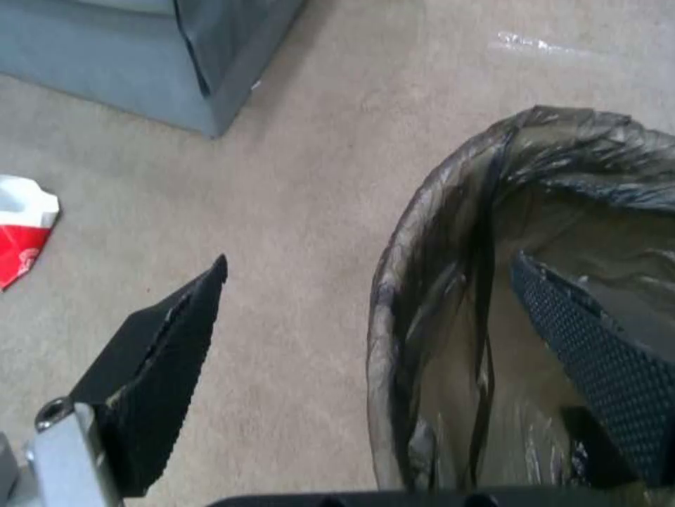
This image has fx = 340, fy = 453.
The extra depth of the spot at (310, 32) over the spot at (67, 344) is 28.8 cm.
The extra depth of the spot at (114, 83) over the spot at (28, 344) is 14.0 cm.
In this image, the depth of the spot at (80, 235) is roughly 51.9 cm.
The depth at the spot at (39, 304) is 46.5 cm.
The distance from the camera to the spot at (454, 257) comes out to 24.8 cm.
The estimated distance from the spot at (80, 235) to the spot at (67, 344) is 13.8 cm.
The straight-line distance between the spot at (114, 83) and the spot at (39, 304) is 29.3 cm.
